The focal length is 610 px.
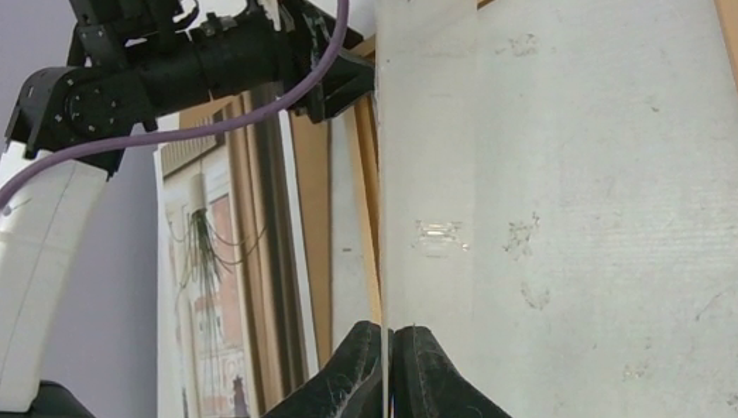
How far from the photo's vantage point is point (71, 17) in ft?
2.844

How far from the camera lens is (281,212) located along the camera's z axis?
0.672 metres

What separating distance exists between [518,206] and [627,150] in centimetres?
9.1

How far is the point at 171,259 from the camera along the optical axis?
84.2 centimetres

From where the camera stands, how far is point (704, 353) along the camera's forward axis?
35.8 centimetres

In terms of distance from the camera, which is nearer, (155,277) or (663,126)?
(663,126)

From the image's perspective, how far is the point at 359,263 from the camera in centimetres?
58.4

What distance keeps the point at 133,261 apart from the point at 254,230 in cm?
27.9

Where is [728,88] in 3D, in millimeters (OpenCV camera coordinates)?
(217, -73, 362)

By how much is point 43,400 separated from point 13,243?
0.123 metres

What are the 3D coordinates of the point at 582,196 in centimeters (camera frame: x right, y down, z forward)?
(15.0, -0.8, 42.6)

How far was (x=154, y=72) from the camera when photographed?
1.483 feet

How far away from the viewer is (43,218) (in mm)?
426

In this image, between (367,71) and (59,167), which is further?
(367,71)

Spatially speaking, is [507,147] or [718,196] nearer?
[718,196]

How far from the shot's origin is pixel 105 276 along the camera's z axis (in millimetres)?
861

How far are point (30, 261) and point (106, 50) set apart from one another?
0.154 meters
